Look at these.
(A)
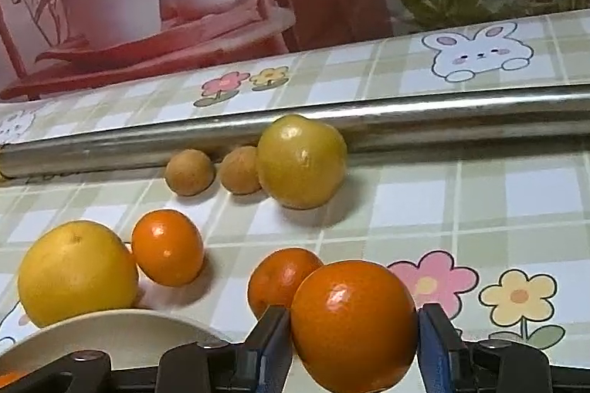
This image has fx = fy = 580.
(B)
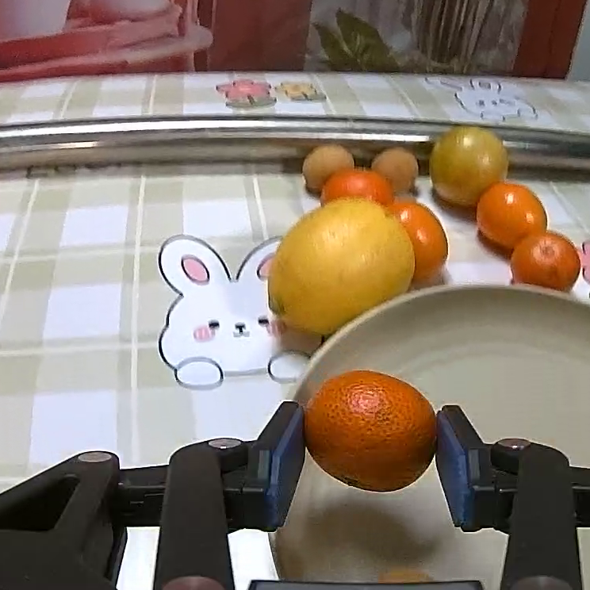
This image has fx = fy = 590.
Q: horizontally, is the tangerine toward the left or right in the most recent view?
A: right
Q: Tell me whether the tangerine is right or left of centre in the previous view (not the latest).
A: left
